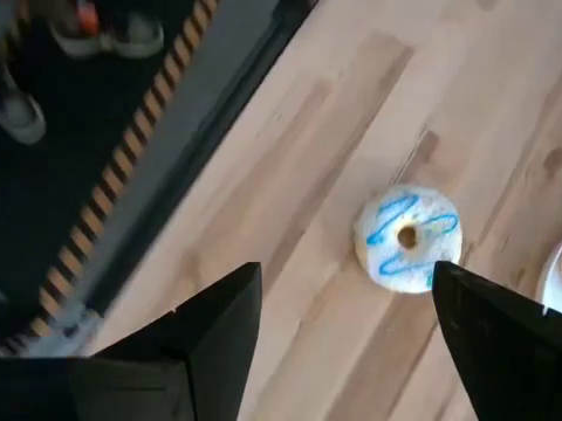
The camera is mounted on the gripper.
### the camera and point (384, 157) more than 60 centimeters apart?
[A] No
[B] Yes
[A]

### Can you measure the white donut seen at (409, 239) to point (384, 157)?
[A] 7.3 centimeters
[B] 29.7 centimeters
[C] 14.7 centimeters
[A]

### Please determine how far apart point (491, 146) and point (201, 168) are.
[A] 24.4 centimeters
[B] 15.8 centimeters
[A]

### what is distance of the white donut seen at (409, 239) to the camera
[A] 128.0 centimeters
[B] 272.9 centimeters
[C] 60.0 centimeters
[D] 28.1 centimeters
[D]

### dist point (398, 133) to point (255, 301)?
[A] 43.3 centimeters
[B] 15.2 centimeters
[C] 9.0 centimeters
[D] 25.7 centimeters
[D]

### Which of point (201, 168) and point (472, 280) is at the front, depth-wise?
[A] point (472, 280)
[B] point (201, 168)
[A]

